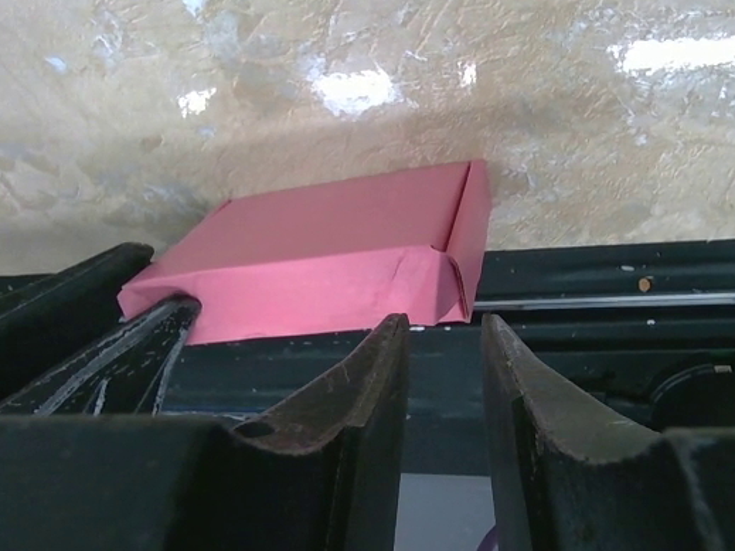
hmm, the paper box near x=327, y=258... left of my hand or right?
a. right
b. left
b
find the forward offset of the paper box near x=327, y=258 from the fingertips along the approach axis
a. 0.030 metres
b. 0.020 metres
a
